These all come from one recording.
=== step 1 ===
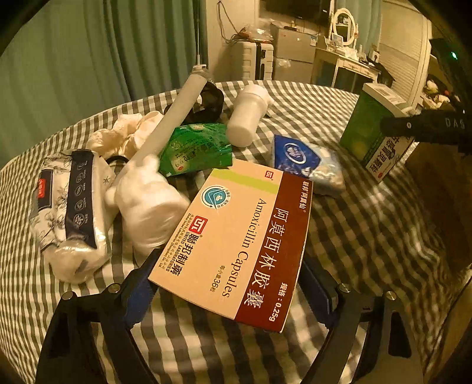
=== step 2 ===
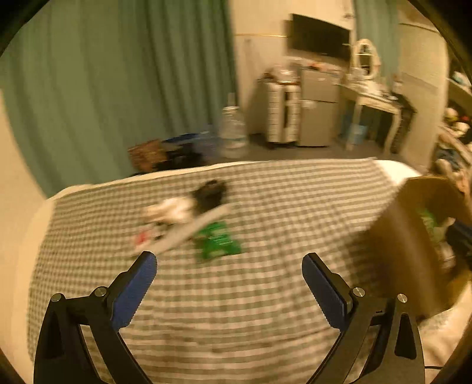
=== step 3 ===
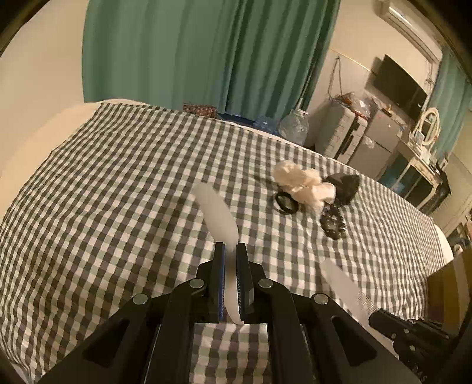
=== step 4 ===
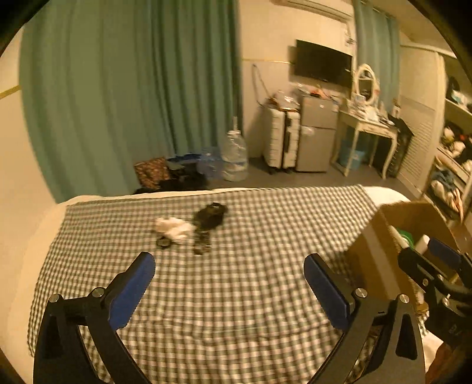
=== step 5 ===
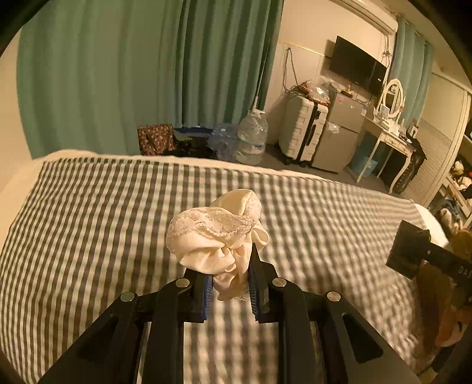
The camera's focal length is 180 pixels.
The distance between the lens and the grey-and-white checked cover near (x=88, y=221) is 9.2 inches.
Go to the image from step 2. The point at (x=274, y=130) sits 62.8 inches from the camera.
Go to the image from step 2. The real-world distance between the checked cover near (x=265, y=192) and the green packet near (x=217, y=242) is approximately 6.7 inches.
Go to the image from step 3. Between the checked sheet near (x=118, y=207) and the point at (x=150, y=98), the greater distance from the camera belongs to the point at (x=150, y=98).
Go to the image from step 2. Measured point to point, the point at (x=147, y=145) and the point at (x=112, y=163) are 20.4 inches apart.
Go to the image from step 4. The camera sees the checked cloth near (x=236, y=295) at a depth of 12.6 inches.
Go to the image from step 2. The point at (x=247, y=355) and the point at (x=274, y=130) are 67.2 inches apart.
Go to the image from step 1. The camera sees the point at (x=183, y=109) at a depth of 6.4 inches.
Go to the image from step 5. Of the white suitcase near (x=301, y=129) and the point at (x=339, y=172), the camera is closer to the white suitcase near (x=301, y=129).
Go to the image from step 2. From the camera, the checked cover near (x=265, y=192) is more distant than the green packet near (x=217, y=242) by 3.8 inches.
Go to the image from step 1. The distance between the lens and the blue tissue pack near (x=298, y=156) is 6.3 inches.
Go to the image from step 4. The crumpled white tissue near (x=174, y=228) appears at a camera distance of 16.5 inches.
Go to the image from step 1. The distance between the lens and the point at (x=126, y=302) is 2.4 inches.
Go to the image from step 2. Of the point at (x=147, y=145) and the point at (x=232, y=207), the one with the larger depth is the point at (x=147, y=145).
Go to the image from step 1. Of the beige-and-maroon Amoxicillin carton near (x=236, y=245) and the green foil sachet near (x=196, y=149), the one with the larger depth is the green foil sachet.
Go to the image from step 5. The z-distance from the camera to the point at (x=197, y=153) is 57.0 inches.
